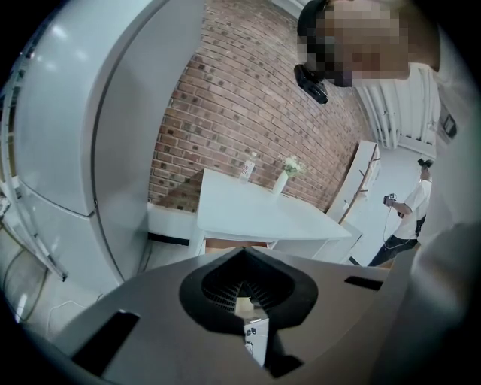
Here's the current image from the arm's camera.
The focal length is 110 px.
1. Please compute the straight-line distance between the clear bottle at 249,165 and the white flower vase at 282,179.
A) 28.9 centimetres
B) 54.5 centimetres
A
